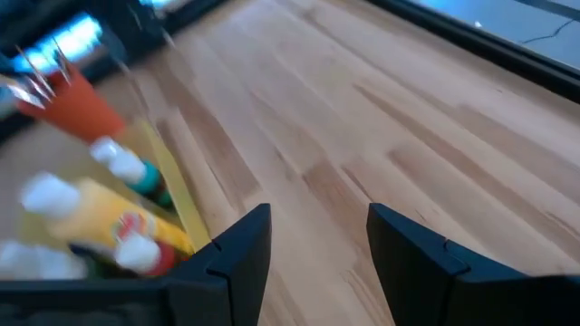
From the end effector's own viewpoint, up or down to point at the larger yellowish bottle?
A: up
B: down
B: down
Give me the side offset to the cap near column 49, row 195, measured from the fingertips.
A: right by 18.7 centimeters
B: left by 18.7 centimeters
B: left by 18.7 centimeters
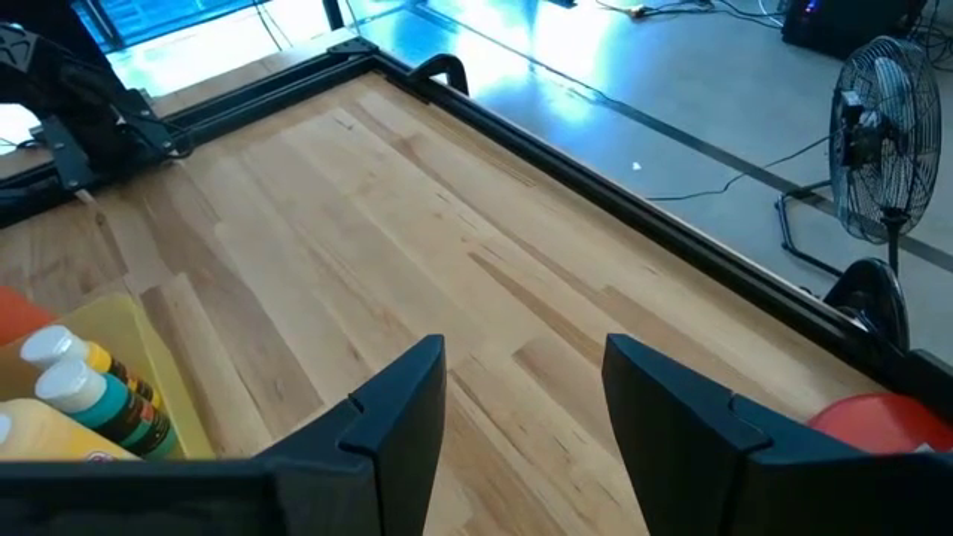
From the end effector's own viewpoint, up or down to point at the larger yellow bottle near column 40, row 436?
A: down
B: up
A: down
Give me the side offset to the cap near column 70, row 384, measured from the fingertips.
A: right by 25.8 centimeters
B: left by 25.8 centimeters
B: left by 25.8 centimeters
